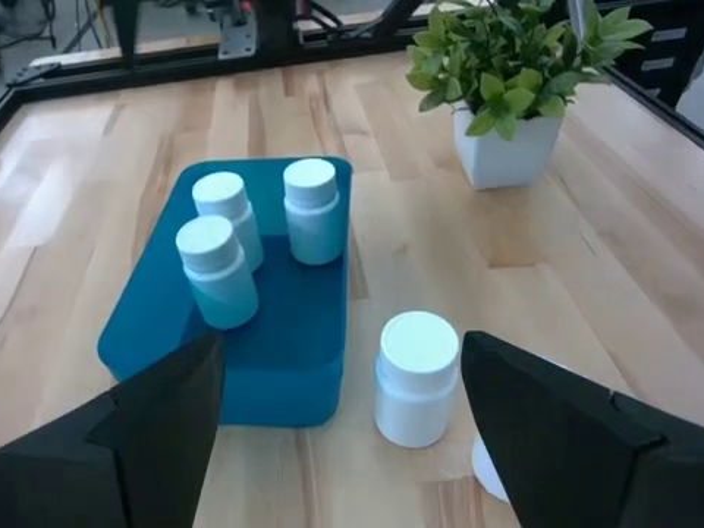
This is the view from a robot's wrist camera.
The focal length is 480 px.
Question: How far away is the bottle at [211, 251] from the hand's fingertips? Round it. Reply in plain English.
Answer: Straight-line range from the fingertips to the bottle at [211, 251]: 18 centimetres.

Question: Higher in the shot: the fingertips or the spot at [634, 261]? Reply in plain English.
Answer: In the shot, the spot at [634, 261] appears higher than the fingertips.

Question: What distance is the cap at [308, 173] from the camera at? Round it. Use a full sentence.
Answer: The depth of the cap at [308, 173] is 33 centimetres.

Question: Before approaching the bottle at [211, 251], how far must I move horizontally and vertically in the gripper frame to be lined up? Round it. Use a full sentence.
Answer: Aligning the claw with the bottle at [211, 251] in the gripper frame takes 6 centimetres left and 3 centimetres down.

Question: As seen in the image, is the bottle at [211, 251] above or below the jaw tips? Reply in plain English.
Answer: The bottle at [211, 251] appears above the jaw tips in the image.

